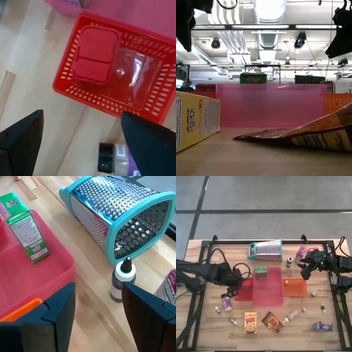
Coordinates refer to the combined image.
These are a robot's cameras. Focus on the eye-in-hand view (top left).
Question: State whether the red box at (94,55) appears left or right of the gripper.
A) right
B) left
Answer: A)

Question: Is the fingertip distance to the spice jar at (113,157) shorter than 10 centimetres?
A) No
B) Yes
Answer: A)

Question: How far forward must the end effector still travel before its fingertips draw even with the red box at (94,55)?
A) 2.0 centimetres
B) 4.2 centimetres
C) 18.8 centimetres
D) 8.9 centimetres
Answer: D)

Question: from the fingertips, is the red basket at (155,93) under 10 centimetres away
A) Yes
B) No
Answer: B)

